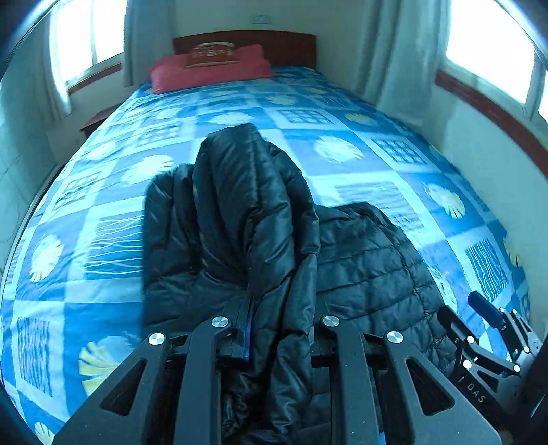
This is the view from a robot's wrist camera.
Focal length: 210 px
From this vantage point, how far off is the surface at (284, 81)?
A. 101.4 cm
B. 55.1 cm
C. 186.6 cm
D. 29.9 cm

A

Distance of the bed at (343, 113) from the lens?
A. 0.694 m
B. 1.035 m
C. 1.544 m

A

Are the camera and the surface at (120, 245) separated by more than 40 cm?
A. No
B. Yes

A

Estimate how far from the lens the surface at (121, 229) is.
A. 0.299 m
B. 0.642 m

A

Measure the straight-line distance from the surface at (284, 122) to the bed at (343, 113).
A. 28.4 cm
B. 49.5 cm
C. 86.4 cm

A

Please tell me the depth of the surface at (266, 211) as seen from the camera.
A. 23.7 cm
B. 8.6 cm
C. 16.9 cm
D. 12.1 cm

D

